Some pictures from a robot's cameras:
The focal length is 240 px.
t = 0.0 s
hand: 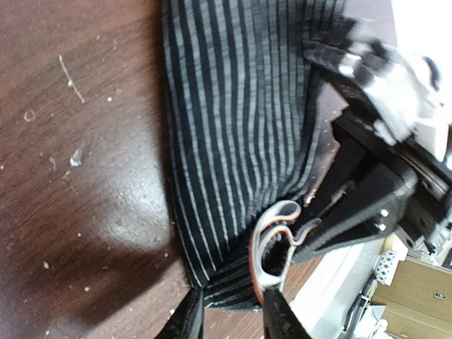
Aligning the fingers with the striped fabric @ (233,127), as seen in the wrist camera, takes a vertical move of 2.5 inches up.
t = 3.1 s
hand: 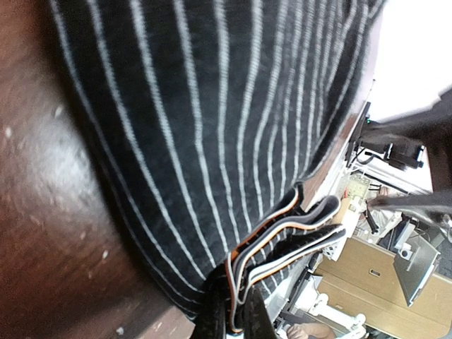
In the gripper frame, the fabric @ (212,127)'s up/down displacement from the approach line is 2.9 inches up.
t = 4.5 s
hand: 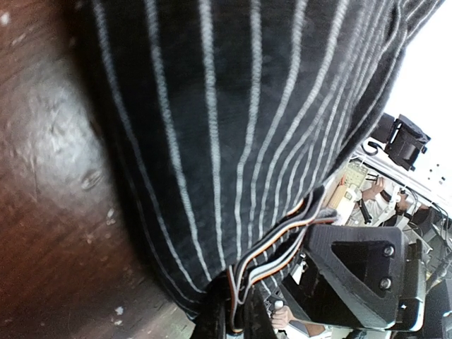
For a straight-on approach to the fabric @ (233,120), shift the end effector 0.0 inches to the left and 3.1 inches up.
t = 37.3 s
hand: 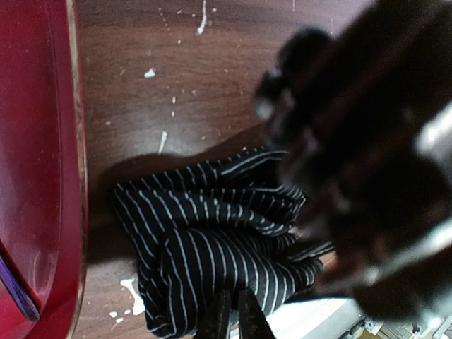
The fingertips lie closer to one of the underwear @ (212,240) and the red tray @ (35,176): the underwear.
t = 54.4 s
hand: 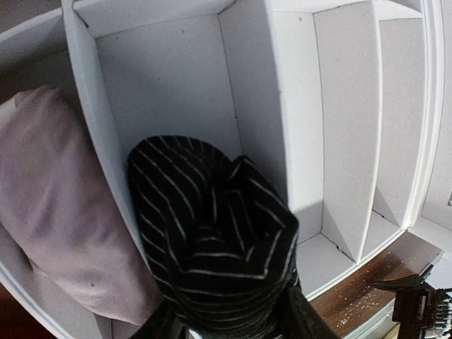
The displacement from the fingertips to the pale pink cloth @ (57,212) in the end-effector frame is 2.3 inches to the left, 1.9 inches up and 0.4 inches back.
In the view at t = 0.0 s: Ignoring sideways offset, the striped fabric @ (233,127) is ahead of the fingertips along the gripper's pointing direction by 1.4 inches.
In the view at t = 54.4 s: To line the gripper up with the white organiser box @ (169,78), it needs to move 1.2 inches to the left.
